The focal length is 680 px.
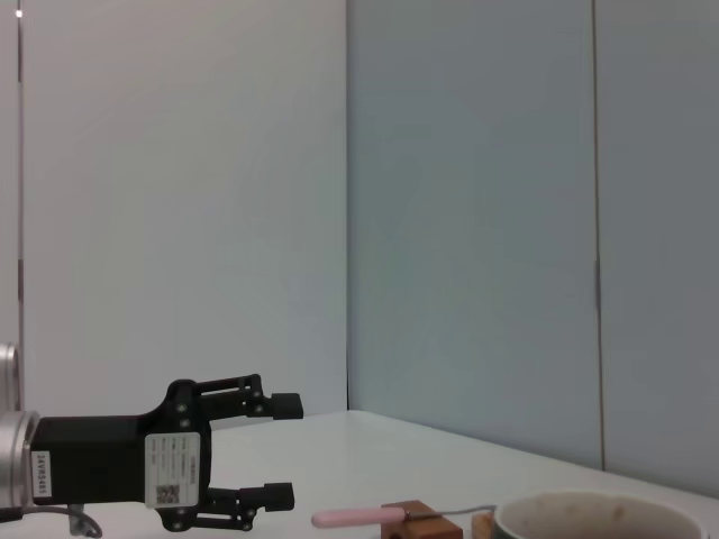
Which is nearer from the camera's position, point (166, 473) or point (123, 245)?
point (166, 473)

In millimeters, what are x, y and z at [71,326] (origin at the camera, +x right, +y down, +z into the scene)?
(-328, 61, 760)

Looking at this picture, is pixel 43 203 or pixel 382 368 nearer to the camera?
pixel 43 203

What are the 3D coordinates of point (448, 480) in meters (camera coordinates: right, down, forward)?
(0.074, 0.190, 0.622)

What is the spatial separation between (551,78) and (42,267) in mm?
576

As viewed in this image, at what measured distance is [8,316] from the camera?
72.5 cm

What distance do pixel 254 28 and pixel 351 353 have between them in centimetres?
45.9

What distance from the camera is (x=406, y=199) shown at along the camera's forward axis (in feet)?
2.87

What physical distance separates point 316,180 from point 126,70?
277 mm

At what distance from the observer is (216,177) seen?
0.86 metres

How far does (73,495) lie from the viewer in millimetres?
401

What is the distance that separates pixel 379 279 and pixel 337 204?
129mm

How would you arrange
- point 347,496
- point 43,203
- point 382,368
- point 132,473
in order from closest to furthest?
point 132,473 → point 347,496 → point 43,203 → point 382,368

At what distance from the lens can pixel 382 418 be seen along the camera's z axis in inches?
35.56

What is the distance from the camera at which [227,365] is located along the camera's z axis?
2.836 feet

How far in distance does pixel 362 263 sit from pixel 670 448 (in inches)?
18.47

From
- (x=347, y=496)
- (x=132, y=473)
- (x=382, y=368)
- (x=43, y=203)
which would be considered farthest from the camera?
(x=382, y=368)

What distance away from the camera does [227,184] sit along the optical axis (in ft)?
2.85

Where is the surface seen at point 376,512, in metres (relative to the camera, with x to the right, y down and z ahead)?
(0.006, 0.155, 0.437)

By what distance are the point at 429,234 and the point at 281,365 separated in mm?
266

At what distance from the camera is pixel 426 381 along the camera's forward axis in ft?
2.79

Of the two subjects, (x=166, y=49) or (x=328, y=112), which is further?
(x=328, y=112)

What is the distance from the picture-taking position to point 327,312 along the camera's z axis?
0.95m
